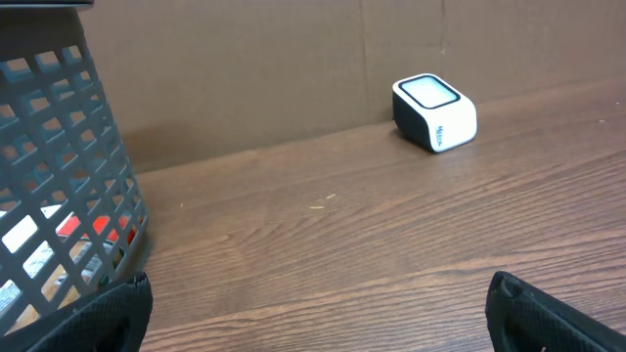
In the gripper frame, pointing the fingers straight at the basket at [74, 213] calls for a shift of 0.21 m left and 0.07 m down.
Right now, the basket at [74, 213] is 0.27 m from the gripper tips.
